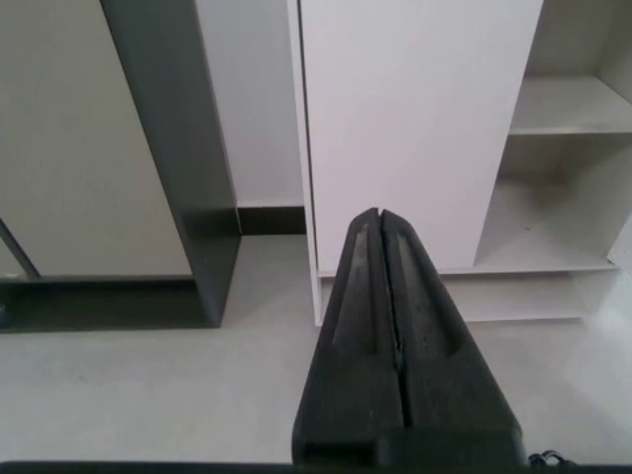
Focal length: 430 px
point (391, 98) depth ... 0.537 meters
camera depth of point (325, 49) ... 0.505 meters
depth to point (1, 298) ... 0.849 meters
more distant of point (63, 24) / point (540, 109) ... point (540, 109)
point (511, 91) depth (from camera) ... 0.522 meters
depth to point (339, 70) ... 0.519 meters
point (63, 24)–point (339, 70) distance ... 0.308 meters
